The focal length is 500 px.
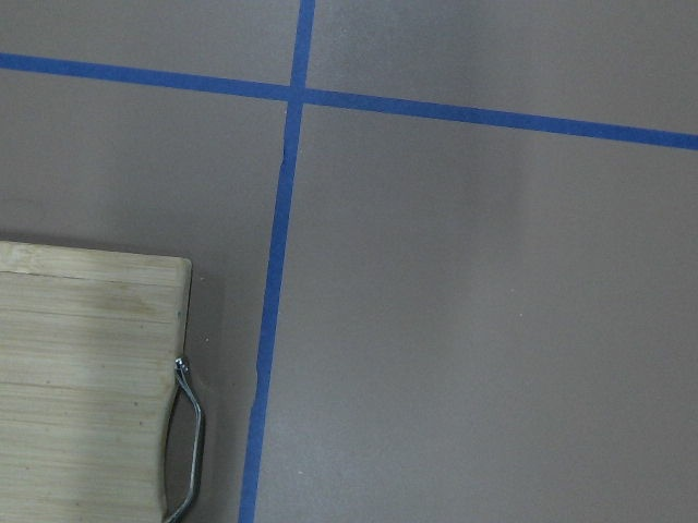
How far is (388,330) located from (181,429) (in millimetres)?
150

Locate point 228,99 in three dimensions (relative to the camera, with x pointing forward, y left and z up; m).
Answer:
(0.338, 0.082, 0.107)

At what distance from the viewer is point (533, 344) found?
1.116ft

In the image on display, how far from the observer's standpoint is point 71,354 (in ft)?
1.029

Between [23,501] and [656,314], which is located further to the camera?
[656,314]

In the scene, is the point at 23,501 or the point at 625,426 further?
the point at 625,426

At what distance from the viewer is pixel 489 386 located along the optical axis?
0.338 metres

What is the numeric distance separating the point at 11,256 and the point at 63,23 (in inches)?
6.26

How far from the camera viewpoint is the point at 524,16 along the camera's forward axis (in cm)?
34.6

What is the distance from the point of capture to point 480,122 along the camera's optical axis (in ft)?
1.126

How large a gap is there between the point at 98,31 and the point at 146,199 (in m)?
0.118

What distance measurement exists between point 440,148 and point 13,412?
320 millimetres

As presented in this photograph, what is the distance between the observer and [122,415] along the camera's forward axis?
0.314 meters

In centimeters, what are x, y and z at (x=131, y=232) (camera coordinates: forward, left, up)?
(33.3, 14.4, 1.8)

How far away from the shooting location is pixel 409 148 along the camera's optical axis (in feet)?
1.119

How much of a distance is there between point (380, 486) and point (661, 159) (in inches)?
11.56

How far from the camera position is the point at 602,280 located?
343 mm

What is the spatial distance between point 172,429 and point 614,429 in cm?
29.5

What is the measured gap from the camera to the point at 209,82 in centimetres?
33.8

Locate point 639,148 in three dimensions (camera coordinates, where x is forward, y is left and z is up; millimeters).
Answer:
(346, -199, 77)
